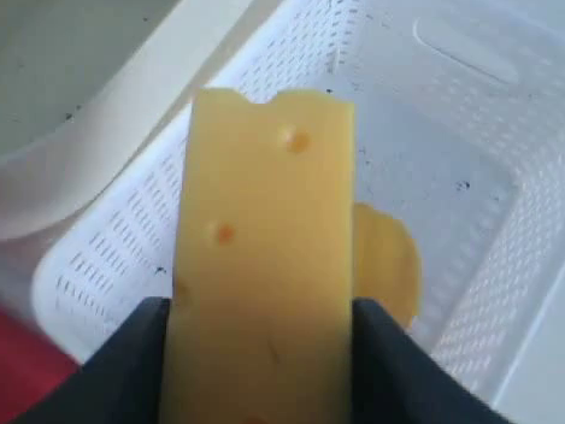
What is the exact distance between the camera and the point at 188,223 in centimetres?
10.6

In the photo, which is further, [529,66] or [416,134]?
[416,134]

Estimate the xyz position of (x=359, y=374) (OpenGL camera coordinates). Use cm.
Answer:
(1.3, -2.7, -10.4)

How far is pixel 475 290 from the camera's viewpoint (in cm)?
28.5

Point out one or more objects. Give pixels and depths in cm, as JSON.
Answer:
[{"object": "yellow cheese wedge", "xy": [260, 296], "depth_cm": 10.2}]

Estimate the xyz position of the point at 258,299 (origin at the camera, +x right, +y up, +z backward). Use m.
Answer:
(-0.004, -0.015, -0.101)

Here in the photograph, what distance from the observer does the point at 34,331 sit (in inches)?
10.62

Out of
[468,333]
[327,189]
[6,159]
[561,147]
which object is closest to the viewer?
[327,189]

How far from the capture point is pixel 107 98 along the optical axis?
170 mm

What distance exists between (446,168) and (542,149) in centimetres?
4.7

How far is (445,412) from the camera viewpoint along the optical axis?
3.15 inches

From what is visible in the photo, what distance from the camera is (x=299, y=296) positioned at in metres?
0.102

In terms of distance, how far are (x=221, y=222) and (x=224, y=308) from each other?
0.050 feet

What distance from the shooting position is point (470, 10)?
0.858ft

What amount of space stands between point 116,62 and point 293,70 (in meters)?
0.107

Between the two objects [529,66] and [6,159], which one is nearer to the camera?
[6,159]

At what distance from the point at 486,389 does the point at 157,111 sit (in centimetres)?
14.6

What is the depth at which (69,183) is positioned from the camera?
0.189 m
